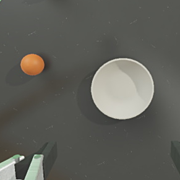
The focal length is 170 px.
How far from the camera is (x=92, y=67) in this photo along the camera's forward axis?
1.198ft

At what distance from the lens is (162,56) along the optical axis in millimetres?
341

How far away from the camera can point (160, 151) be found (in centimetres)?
40.0

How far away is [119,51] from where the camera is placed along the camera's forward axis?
1.145 ft

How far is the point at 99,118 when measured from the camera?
39.5 centimetres

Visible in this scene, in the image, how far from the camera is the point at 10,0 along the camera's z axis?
34.9 centimetres

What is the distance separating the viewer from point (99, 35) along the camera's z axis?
0.345 m

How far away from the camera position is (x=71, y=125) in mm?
407
